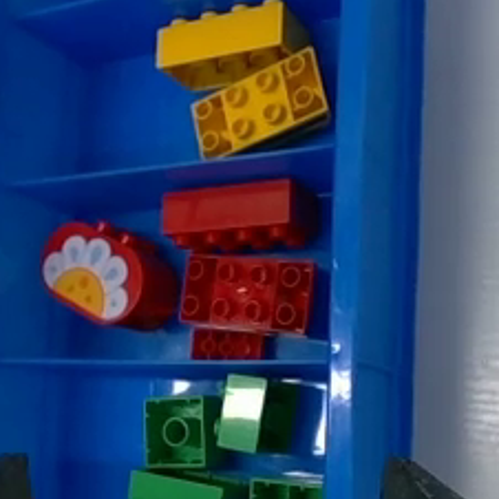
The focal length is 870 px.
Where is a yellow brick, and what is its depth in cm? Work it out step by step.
Location: (213, 51)
Edge pixels: (157, 64), (300, 26)
Span in the image = sqrt((300 - 157)**2 + (64 - 26)**2) = 148 px
Actual span ~ 6.7 cm
Depth = focal length * actual span / span in the image = 870 * 6.7 / 148 = 39.4 cm
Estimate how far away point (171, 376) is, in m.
0.401
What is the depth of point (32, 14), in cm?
40.5
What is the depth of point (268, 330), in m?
0.373
